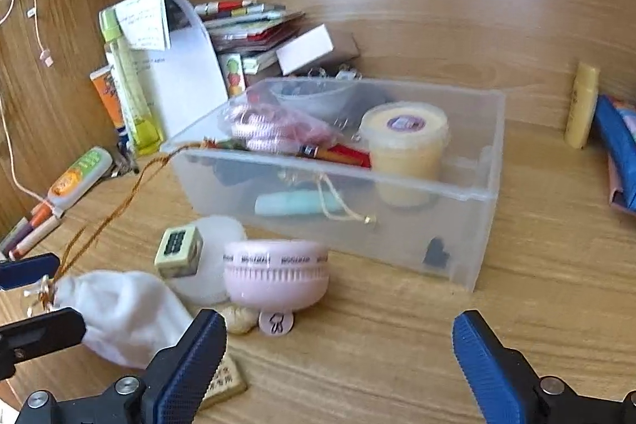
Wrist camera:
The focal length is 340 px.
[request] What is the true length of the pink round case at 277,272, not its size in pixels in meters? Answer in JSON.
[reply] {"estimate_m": 0.058}
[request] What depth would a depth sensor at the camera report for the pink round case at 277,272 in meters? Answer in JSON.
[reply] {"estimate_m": 0.171}
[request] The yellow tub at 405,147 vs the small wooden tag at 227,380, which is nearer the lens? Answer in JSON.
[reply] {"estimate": "small wooden tag"}
